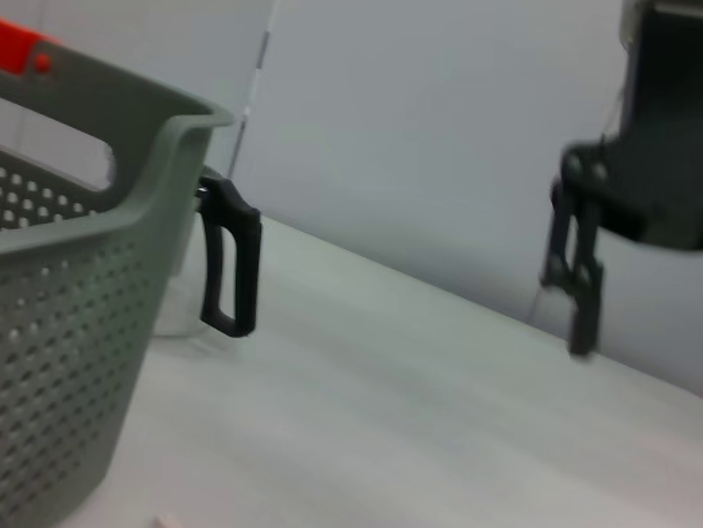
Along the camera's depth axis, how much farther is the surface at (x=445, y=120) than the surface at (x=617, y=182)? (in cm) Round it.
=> 52
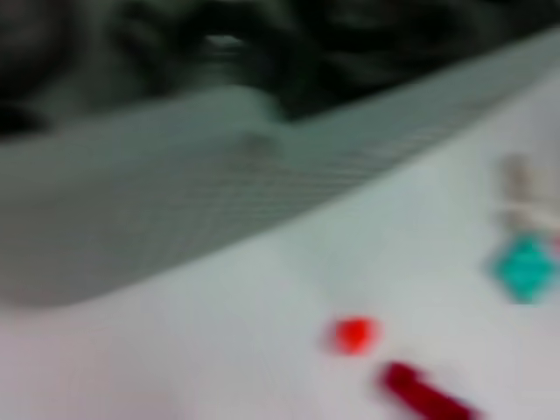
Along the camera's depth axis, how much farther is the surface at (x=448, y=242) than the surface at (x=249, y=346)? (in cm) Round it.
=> 5
